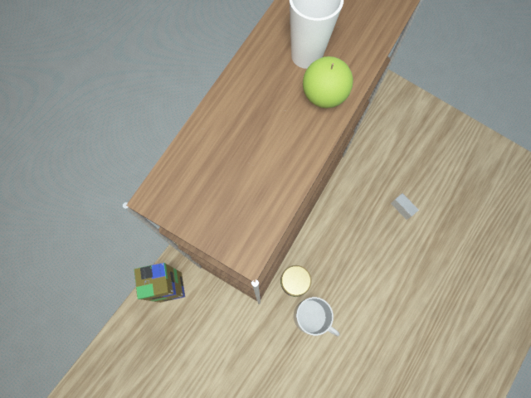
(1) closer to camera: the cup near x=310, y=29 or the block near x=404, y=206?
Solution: the cup
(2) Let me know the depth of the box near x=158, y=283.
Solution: about 35.2 inches
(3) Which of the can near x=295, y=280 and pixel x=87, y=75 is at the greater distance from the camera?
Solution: pixel x=87, y=75
